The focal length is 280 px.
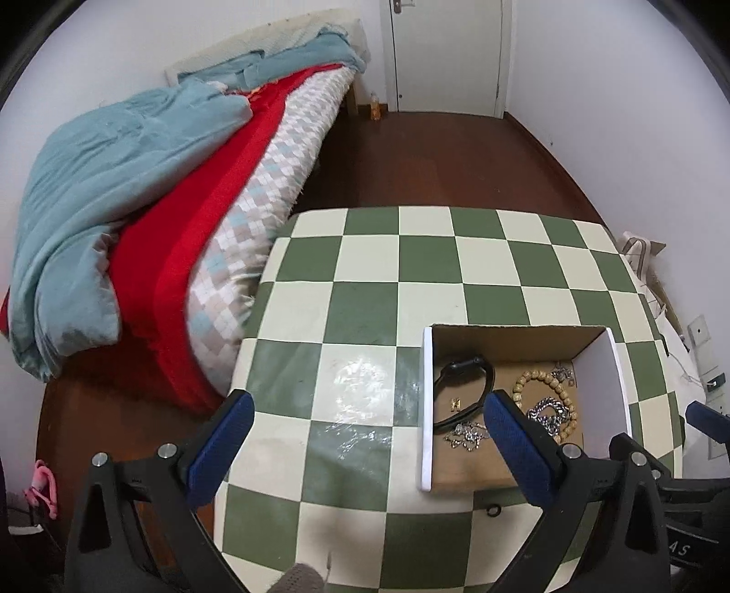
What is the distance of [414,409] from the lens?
24.3cm

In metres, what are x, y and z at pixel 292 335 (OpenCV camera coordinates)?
(-0.082, 0.028, 0.296)

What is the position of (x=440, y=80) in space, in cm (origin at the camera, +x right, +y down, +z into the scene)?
(54.8, -171.4, 152.7)

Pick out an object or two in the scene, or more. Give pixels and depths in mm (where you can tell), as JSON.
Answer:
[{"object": "bed", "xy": [137, 205], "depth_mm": 378}, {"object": "closed door", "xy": [450, 55]}, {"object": "box", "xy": [427, 411], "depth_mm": 173}]

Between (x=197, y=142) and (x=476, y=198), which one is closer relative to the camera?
(x=197, y=142)

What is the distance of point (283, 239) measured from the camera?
0.383 metres

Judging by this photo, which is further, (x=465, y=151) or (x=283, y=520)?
(x=465, y=151)

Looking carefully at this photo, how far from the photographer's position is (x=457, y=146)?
139.9 centimetres

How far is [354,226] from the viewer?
0.381 m

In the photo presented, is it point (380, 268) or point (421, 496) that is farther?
point (380, 268)

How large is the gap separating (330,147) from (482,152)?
91.7 centimetres

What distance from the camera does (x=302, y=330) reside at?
29.8 centimetres

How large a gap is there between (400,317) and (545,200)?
50.15 inches

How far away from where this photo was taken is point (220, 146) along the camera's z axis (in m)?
0.520

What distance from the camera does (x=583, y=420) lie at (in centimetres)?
20.3

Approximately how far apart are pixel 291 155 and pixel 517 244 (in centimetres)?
50.2

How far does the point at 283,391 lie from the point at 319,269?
15.5 centimetres

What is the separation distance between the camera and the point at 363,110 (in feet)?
5.867
